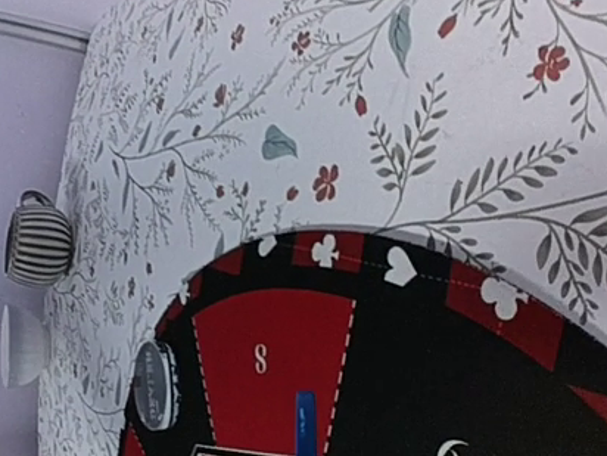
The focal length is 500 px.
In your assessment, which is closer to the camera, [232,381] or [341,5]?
[341,5]

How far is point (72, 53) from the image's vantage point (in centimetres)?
73.4

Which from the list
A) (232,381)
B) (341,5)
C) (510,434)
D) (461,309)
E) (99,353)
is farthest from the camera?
(99,353)

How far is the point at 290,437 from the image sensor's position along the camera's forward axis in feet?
0.685

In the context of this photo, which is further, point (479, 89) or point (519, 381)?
point (479, 89)

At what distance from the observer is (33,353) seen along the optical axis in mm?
604

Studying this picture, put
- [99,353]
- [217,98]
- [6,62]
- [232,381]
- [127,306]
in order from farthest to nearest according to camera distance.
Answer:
[6,62] > [99,353] > [127,306] > [217,98] > [232,381]

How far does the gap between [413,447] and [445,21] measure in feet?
0.507

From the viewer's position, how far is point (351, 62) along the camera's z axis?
213mm

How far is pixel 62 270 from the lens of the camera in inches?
22.11

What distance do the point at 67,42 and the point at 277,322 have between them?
2.286 feet

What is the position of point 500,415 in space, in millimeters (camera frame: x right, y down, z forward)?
(59, 56, 136)

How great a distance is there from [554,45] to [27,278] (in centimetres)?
58.3

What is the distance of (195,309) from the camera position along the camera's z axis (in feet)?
0.951

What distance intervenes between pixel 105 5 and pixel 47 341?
0.470 metres

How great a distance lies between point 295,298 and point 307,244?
24 millimetres

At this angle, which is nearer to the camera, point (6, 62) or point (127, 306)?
point (127, 306)

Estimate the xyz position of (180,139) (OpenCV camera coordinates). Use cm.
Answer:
(-8.7, -6.3, 34.5)

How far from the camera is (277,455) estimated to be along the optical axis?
0.214m

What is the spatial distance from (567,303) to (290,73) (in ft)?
0.581

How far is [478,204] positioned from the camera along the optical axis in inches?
6.14

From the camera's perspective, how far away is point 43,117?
0.720 m

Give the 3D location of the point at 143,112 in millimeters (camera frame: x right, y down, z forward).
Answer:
(-140, -102, 421)
